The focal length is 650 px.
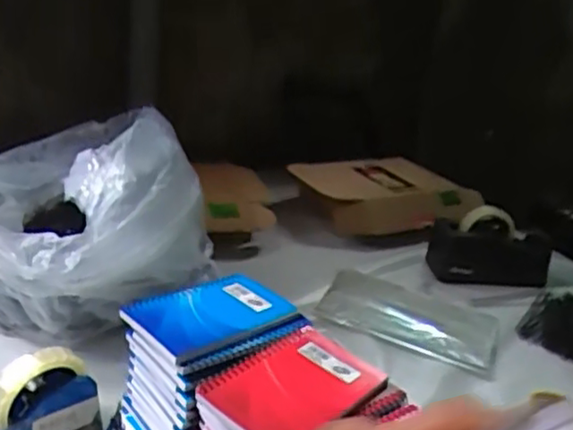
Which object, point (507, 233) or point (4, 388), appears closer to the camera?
point (4, 388)

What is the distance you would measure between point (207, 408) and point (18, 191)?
0.47 m

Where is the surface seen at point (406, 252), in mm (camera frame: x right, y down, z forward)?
(219, 68, 1196)

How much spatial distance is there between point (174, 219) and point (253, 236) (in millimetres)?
316

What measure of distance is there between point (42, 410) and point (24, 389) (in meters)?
0.03

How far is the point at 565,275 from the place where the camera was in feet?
3.93

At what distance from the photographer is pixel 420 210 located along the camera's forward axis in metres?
1.27

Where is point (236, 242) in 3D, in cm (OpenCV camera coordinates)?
(-8.5, 4.7, 111.6)

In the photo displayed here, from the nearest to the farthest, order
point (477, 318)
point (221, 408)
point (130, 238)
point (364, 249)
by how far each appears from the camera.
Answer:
point (221, 408) < point (130, 238) < point (477, 318) < point (364, 249)

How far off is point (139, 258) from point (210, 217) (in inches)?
13.46

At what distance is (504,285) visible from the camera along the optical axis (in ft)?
3.80

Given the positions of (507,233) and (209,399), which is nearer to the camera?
(209,399)

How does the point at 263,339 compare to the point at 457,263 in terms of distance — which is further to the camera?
the point at 457,263

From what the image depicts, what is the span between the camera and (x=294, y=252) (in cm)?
115.6

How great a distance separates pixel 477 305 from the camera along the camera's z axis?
109.8 centimetres

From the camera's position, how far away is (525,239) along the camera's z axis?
1.18 meters

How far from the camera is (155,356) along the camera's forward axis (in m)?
0.51

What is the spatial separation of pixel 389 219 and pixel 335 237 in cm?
12.4

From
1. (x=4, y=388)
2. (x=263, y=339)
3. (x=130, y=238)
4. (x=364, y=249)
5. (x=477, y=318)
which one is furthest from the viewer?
(x=364, y=249)

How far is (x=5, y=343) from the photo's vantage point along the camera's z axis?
2.705 feet

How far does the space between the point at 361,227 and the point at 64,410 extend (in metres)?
0.71

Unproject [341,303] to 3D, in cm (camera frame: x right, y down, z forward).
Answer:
(8.7, 13.9, 103.1)

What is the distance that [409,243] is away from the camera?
1.23 m
